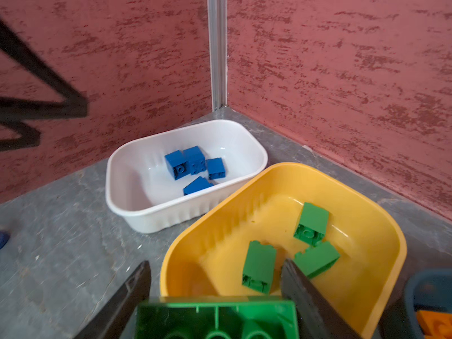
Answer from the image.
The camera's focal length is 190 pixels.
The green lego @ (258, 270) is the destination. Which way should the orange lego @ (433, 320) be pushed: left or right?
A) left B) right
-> A) left
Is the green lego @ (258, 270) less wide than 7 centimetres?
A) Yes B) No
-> A) Yes
